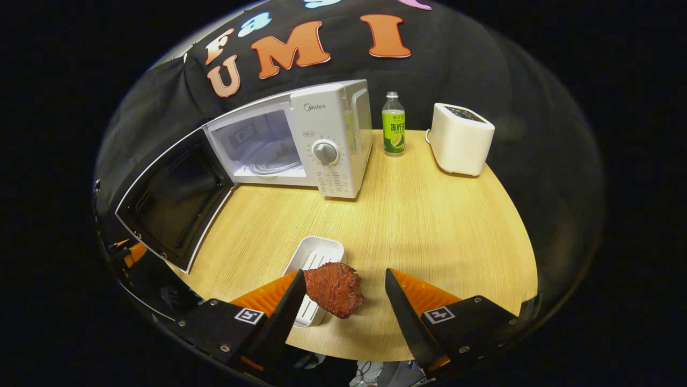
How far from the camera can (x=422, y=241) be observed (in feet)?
0.855

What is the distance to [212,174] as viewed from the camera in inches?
15.46

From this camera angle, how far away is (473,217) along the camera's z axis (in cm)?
26.7

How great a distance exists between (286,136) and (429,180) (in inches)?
20.60

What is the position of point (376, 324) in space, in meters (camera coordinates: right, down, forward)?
(0.043, 0.197, 0.172)

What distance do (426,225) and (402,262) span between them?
3.60 inches

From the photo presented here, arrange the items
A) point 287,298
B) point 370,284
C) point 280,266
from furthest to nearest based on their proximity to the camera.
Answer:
point 280,266, point 370,284, point 287,298

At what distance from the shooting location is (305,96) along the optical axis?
0.208m

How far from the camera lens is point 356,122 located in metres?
0.286

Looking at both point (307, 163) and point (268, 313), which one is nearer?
point (268, 313)

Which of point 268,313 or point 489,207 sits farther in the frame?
point 489,207

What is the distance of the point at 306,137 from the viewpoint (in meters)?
0.266

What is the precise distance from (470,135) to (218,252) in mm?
636

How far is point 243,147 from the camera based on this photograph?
46.9 centimetres

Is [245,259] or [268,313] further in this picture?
[245,259]

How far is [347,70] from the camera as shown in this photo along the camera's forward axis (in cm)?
49.4

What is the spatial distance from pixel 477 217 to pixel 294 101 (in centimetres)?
40.2

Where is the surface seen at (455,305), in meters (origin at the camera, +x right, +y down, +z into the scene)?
(0.065, 0.071, 0.065)

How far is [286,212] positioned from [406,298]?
325 mm

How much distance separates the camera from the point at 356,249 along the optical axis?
0.274 m

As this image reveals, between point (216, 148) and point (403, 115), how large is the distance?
519 millimetres

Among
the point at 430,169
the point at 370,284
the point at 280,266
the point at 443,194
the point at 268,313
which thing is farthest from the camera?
the point at 430,169

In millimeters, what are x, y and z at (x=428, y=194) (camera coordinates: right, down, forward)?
(177, -7, 336)
